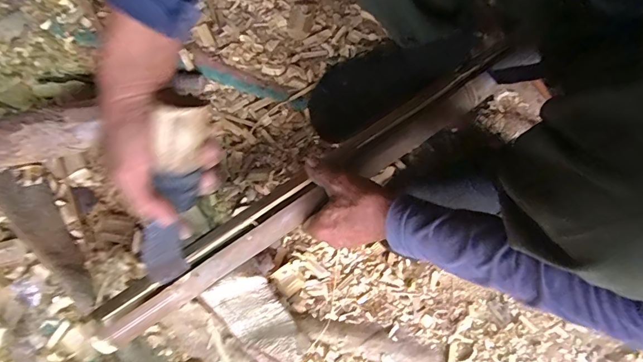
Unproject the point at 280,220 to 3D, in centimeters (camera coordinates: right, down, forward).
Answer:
(-4.8, 4.7, 48.3)

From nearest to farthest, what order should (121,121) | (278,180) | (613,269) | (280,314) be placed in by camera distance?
(613,269)
(121,121)
(280,314)
(278,180)

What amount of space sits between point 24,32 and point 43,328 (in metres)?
0.435

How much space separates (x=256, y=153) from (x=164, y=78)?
10.05 inches

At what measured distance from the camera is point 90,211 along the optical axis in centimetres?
55.7

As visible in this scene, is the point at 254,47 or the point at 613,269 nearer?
the point at 613,269

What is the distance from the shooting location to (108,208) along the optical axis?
565 mm

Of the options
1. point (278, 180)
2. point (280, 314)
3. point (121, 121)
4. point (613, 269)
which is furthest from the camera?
point (278, 180)

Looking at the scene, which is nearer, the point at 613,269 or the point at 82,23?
the point at 613,269

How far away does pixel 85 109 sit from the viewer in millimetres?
530

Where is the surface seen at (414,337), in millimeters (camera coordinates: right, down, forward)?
(124, 209, 543)

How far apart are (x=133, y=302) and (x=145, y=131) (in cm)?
22.5

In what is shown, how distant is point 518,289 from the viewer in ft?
1.124

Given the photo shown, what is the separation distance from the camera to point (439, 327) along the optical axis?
21.45 inches

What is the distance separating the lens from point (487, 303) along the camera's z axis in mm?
554

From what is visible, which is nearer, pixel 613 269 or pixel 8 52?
pixel 613 269

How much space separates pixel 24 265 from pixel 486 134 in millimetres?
655

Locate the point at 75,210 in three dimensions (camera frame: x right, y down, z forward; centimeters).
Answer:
(-33.6, 4.0, 55.4)

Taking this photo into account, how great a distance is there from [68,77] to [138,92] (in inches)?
14.38

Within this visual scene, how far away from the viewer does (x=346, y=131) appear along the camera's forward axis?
595mm

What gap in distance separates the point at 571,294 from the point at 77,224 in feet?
1.881

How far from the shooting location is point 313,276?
21.77 inches

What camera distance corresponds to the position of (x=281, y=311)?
0.510 m
